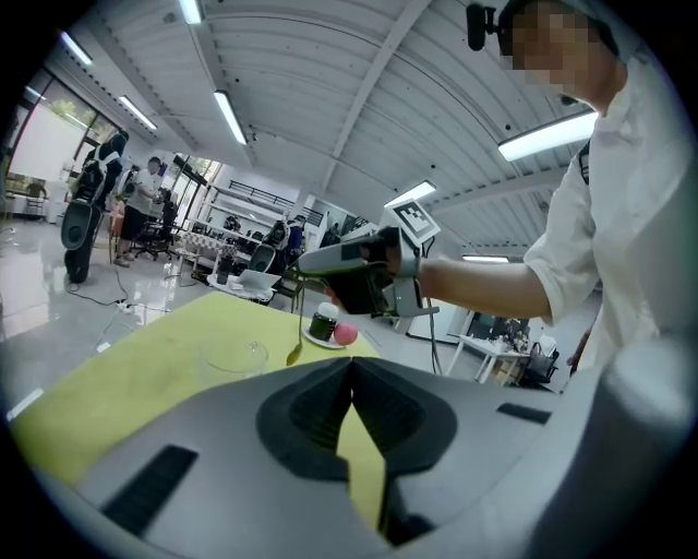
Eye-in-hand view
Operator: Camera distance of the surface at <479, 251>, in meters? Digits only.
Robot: 3.218
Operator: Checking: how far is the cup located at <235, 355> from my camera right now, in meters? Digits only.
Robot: 0.164
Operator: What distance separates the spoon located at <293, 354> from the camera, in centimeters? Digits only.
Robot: 33.9
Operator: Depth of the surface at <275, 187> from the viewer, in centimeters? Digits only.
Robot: 487.0
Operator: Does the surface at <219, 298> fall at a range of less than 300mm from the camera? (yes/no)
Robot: No.
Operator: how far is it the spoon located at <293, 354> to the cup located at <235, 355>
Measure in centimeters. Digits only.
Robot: 19.2
